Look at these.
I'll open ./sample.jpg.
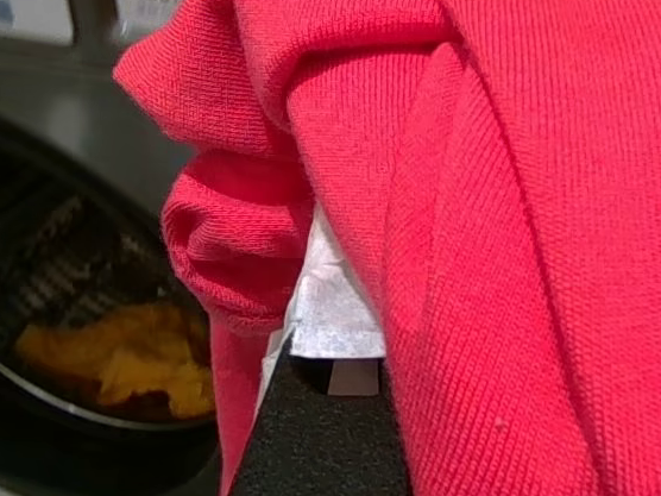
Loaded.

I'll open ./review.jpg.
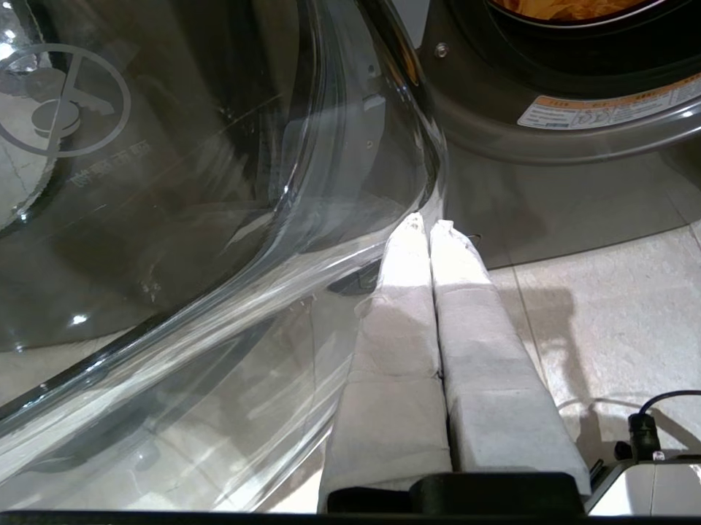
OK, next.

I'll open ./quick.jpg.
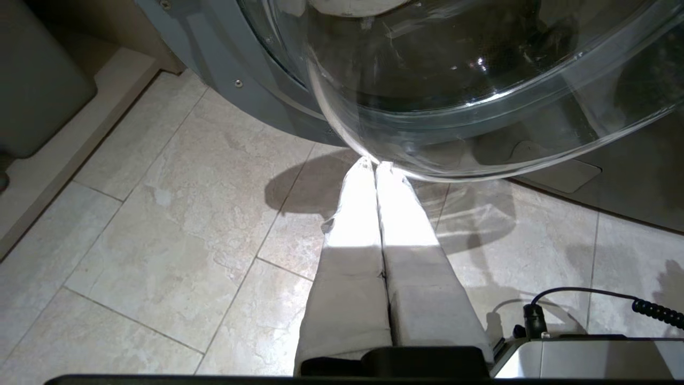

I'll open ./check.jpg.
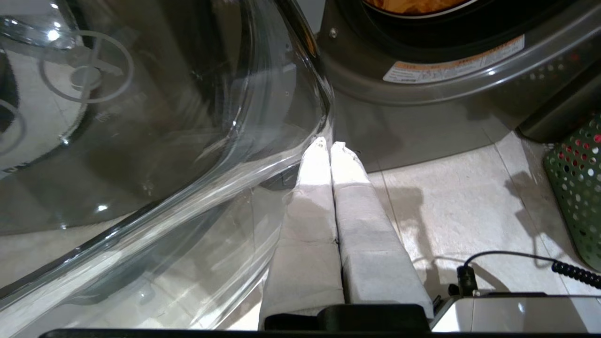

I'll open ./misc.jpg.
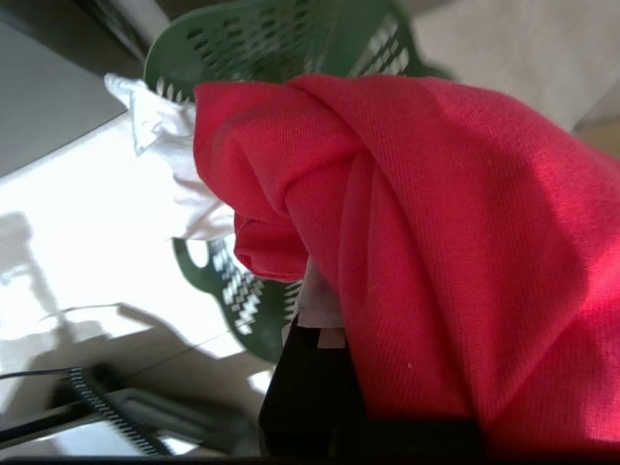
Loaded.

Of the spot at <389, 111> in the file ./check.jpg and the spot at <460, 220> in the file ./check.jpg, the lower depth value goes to the spot at <389, 111> in the file ./check.jpg.
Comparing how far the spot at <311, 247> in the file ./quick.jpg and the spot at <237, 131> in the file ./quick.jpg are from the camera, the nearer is the spot at <311, 247> in the file ./quick.jpg.
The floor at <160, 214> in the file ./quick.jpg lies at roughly 84.6 centimetres from the camera.
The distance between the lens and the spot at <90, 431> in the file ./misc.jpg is 52.5 centimetres.
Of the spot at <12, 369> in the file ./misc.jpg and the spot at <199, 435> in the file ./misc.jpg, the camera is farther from the spot at <12, 369> in the file ./misc.jpg.
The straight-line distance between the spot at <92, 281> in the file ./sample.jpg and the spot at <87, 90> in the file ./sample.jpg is 69.7 centimetres.
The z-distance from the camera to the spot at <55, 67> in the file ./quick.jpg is 79.9 centimetres.
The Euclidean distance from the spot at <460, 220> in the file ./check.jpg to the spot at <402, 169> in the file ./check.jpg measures 19.4 centimetres.
